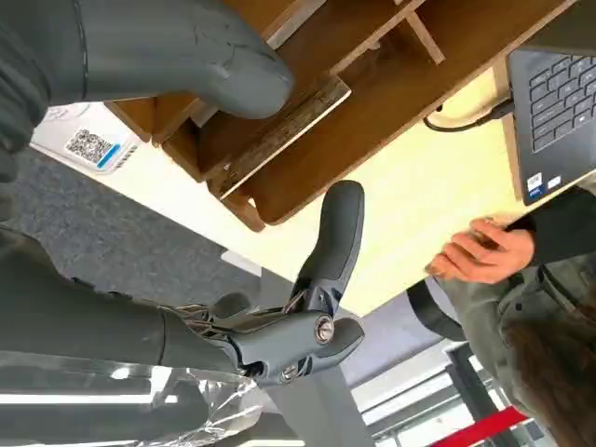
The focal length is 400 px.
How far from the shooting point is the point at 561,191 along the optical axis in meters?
0.510

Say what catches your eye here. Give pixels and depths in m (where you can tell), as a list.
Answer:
- box (333, 111)
- white QR-code label (86, 143): 0.242 m

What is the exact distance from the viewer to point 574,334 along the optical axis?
0.645m

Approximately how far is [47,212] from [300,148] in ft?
4.150

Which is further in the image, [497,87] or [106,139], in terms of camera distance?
[497,87]

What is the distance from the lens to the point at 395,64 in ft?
0.567

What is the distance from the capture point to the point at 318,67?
0.156 m

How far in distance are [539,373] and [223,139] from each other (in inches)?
26.58

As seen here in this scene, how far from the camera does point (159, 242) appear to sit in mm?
1432

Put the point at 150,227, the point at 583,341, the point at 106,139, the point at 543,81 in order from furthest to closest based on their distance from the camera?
the point at 150,227 → the point at 583,341 → the point at 543,81 → the point at 106,139

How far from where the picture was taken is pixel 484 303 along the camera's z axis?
2.413ft

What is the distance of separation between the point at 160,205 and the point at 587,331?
67.3 centimetres

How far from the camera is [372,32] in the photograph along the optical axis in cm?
14.6

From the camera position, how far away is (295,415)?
1.179 m

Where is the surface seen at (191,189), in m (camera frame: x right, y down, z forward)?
(-0.088, -0.028, 0.332)

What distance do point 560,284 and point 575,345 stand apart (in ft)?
0.333

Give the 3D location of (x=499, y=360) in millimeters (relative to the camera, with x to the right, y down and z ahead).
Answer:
(351, 240, 702)

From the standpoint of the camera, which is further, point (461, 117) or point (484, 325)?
point (484, 325)
